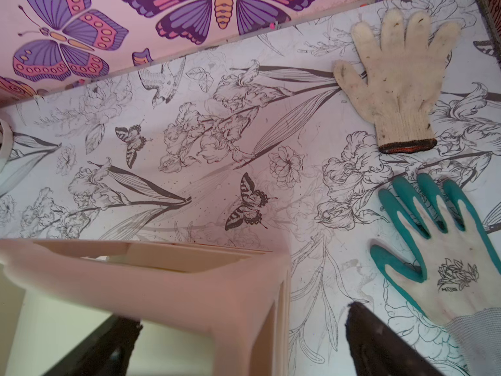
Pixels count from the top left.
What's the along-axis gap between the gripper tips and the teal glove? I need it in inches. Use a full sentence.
The teal glove lies ahead of the gripper tips, along the gripper axis, by 4.5 inches.
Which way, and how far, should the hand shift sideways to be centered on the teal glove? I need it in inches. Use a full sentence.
I need to move sideways to line up with the teal glove, and the move is 9.7 inches right.
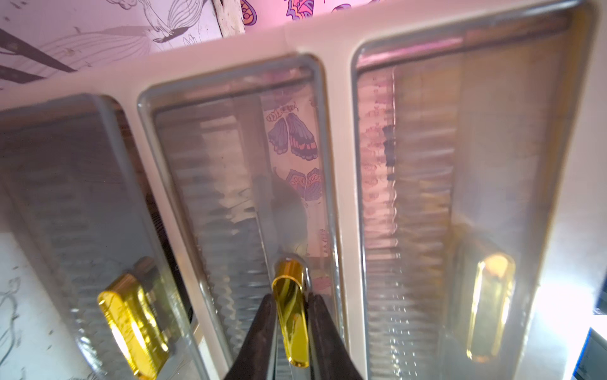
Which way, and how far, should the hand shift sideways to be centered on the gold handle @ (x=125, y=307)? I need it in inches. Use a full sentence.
I need to move sideways to line up with the gold handle @ (x=125, y=307), and the move is 3.0 inches left.
